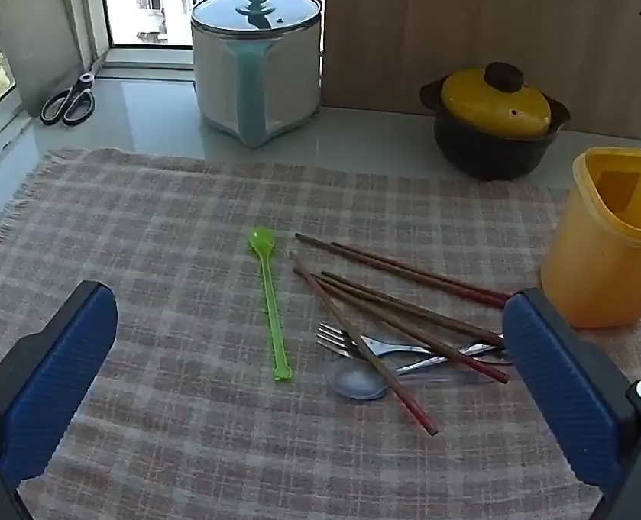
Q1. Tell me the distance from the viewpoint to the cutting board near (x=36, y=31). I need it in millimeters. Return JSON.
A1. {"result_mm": 552}

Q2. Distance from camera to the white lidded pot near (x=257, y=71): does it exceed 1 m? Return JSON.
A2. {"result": false}

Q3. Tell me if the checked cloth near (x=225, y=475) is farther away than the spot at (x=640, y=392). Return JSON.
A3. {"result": true}

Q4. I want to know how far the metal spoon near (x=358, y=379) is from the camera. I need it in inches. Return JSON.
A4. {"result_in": 14.9}

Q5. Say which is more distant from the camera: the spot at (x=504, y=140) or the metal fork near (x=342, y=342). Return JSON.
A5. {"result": "spot at (x=504, y=140)"}

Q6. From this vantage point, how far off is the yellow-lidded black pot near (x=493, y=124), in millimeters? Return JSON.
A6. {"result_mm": 493}

